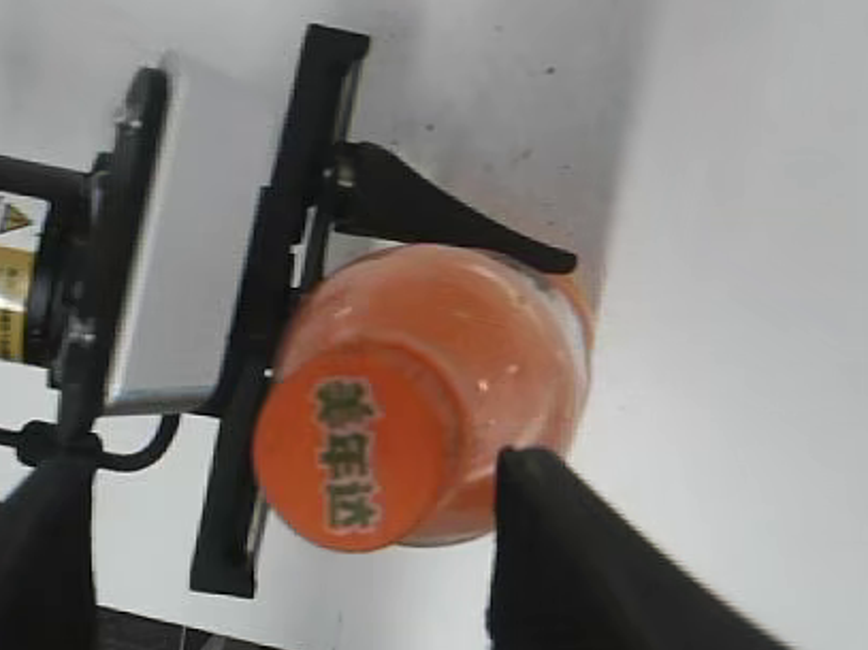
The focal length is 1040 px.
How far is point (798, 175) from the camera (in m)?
0.389
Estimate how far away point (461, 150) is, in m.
0.424
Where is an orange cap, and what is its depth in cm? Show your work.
Position in the image: (355, 435)
Opposite edges: (284, 518), (430, 372)
Size in pixels = √((430 - 284)² + (518 - 372)²) = 206 px
True size ≈ 3.6 cm
Depth = focal length · true size / size in pixels = 1040 · 3.6 / 206 = 18.2 cm
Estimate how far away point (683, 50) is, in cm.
39.8
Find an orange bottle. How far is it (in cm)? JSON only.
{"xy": [431, 359], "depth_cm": 18.9}
